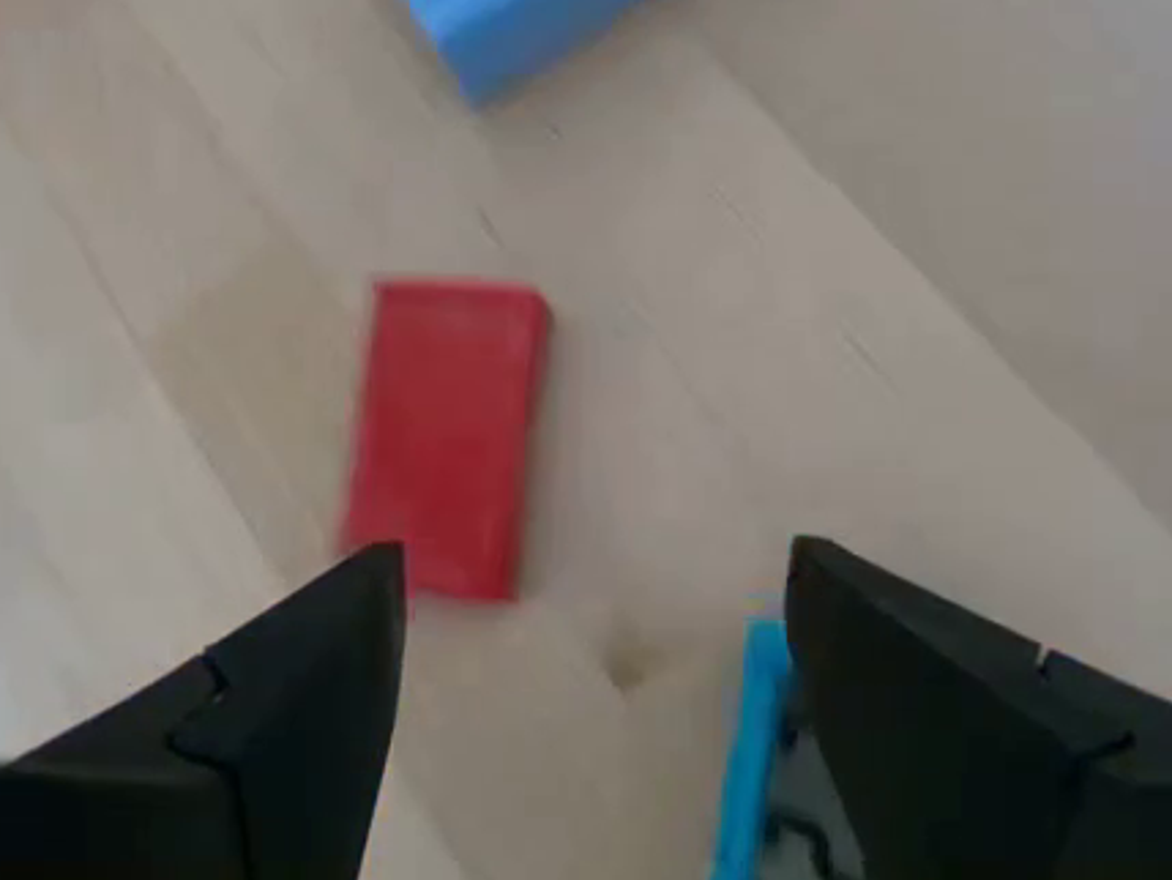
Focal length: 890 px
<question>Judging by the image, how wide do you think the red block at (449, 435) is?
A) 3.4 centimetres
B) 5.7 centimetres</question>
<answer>A</answer>
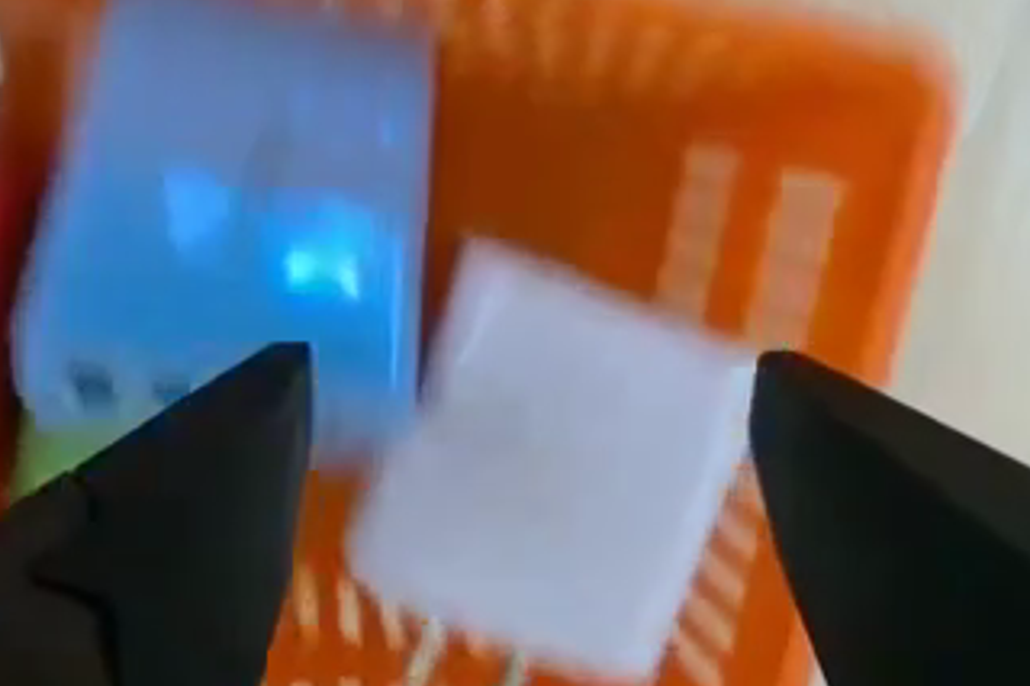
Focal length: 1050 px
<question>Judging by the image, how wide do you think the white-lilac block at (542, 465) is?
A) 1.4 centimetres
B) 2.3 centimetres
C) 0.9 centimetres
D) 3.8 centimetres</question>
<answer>D</answer>
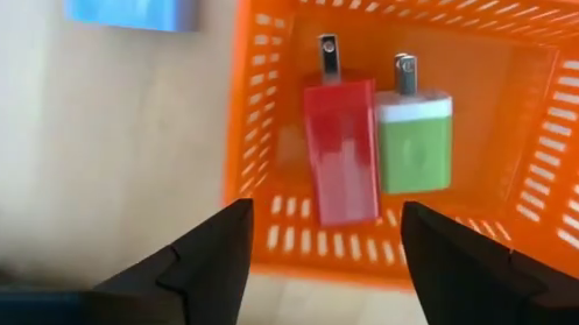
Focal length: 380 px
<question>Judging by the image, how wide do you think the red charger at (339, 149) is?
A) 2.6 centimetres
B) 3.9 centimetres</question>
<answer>A</answer>
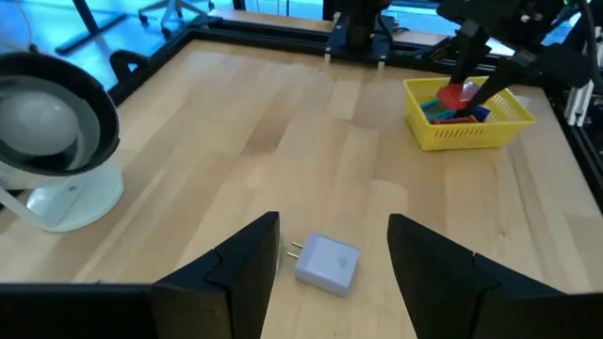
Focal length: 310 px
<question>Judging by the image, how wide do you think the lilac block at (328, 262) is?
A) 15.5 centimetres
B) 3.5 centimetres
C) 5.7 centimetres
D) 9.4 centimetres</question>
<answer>C</answer>
